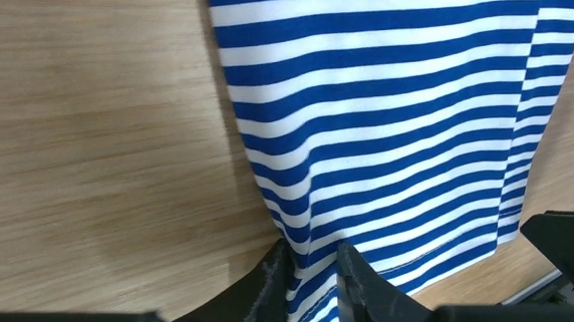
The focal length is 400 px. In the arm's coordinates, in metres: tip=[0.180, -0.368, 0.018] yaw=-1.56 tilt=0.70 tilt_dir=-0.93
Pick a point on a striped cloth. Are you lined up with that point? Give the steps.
Striped cloth: pixel (395, 82)
Spot straight below the gripper: (313, 249)
Gap right in the picture ≈ 0.029 m
Gap up in the picture ≈ 0.060 m
Picture right, in the arm's axes = (cos(yaw), sin(yaw)) = (cos(-1.56), sin(-1.56)) = (0.011, -1.000)
Picture up, in the arm's axes = (-sin(yaw), cos(yaw)) = (1.000, 0.011)
Move = gap right × picture right + gap up × picture up = 0.029 × (0.011, -1.000) + 0.060 × (1.000, 0.011) = (0.060, -0.028) m
Target = tip + move = (0.180, -0.368) + (0.060, -0.028) = (0.240, -0.396) m
Distance to move = √(0.060² + (-0.028)²) = 0.066 m
Lined up (within 0.02 m)? 0.066 ≥ 0.02, so no
